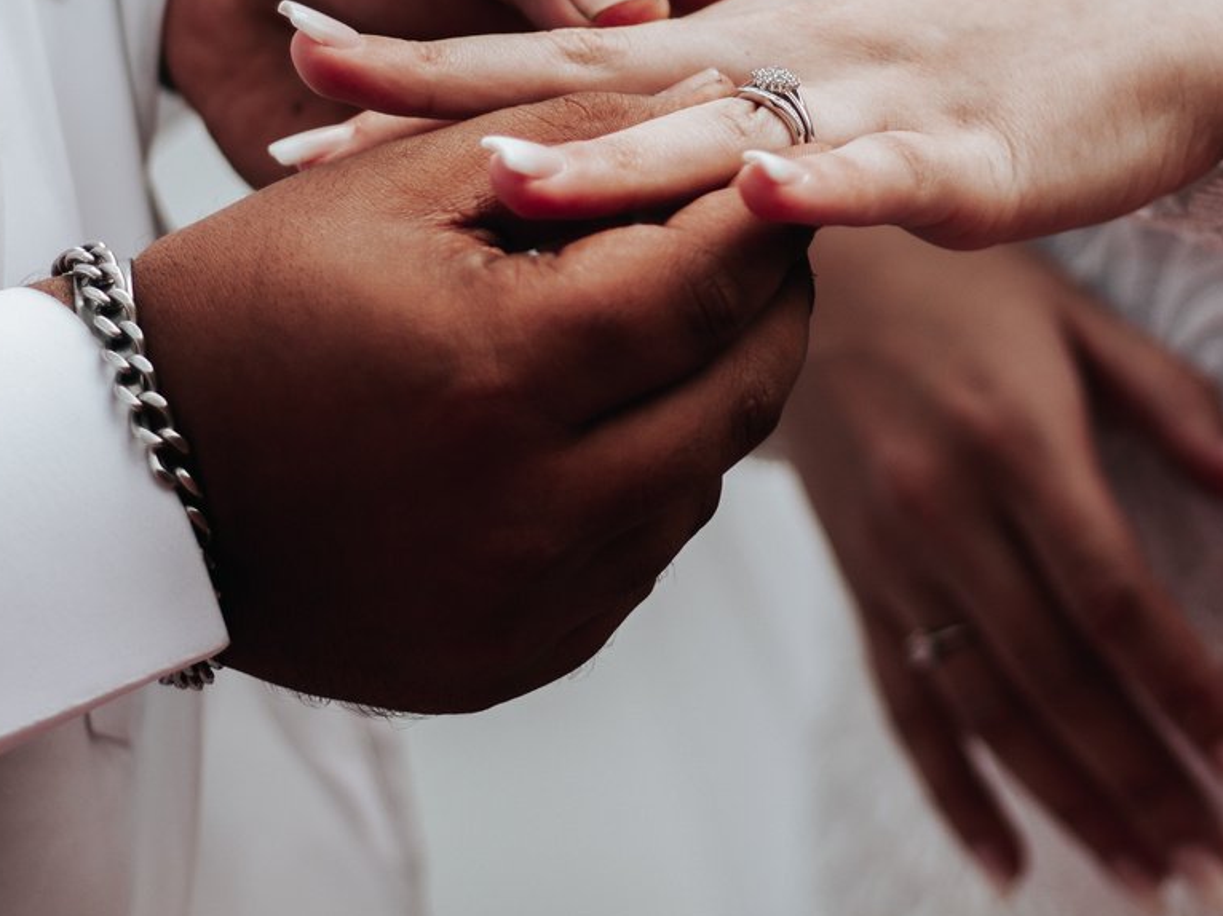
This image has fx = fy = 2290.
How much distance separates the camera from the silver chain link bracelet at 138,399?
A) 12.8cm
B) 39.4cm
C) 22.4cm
B) 39.4cm
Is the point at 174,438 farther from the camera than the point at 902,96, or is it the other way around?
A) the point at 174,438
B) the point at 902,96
B) the point at 902,96
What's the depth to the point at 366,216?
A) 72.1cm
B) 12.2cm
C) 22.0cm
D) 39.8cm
D) 39.8cm
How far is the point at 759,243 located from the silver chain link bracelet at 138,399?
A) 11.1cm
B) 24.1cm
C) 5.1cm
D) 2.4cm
A) 11.1cm
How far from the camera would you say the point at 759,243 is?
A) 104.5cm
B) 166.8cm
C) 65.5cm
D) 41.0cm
D) 41.0cm
